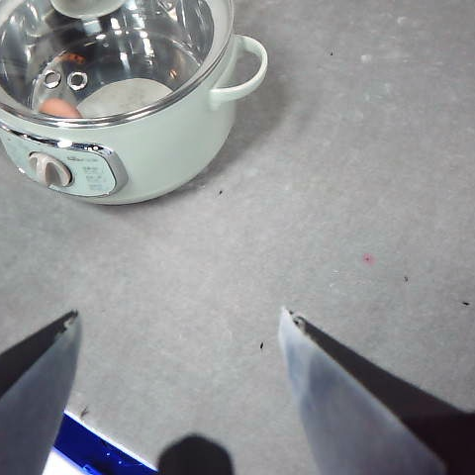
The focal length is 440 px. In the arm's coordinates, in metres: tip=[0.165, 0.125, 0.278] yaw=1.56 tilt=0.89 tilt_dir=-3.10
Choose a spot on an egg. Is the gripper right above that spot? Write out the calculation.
Egg: pixel (59, 108)
Spot straight below the gripper: (202, 429)
Error right in the image: about -0.135 m
Error up in the image: about 0.275 m
Image right, in the arm's axes = (cos(yaw), sin(yaw)) = (cos(1.56), sin(1.56)) = (0.011, 1.000)
Image up, in the arm's axes = (-sin(yaw), cos(yaw)) = (-1.000, 0.011)
Move = error right * image right + error up * image up = -0.135 * (0.011, 1.000) + 0.275 * (-1.000, 0.011) = (-0.276, -0.132) m
New position = tip + move = (0.165, 0.125) + (-0.276, -0.132) = (-0.111, -0.007) m
Length of the move = sqrt((-0.276)^2 + (-0.132)^2) = 0.306 m
Lined up (within 0.02 m)? 0.306 >= 0.02, so no
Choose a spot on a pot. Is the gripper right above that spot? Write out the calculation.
Pot: pixel (150, 147)
Spot straight below the gripper: (202, 429)
Error right in the image: about -0.041 m
Error up in the image: about 0.209 m
Image right, in the arm's axes = (cos(yaw), sin(yaw)) = (cos(1.56), sin(1.56)) = (0.011, 1.000)
Image up, in the arm's axes = (-sin(yaw), cos(yaw)) = (-1.000, 0.011)
Move = error right * image right + error up * image up = -0.041 * (0.011, 1.000) + 0.209 * (-1.000, 0.011) = (-0.209, -0.039) m
New position = tip + move = (0.165, 0.125) + (-0.209, -0.039) = (-0.044, 0.086) m
Length of the move = sqrt((-0.209)^2 + (-0.039)^2) = 0.213 m
Lined up (within 0.02 m)? 0.213 >= 0.02, so no
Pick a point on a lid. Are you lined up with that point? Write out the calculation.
Lid: pixel (101, 50)
Spot straight below the gripper: (202, 429)
Error right in the image: about -0.107 m
Error up in the image: about 0.370 m
Image right, in the arm's axes = (cos(yaw), sin(yaw)) = (cos(1.56), sin(1.56)) = (0.011, 1.000)
Image up, in the arm's axes = (-sin(yaw), cos(yaw)) = (-1.000, 0.011)
Move = error right * image right + error up * image up = -0.107 * (0.011, 1.000) + 0.370 * (-1.000, 0.011) = (-0.371, -0.103) m
New position = tip + move = (0.165, 0.125) + (-0.371, -0.103) = (-0.206, 0.022) m
Length of the move = sqrt((-0.371)^2 + (-0.103)^2) = 0.385 m
Lined up (within 0.02 m)? 0.385 >= 0.02, so no
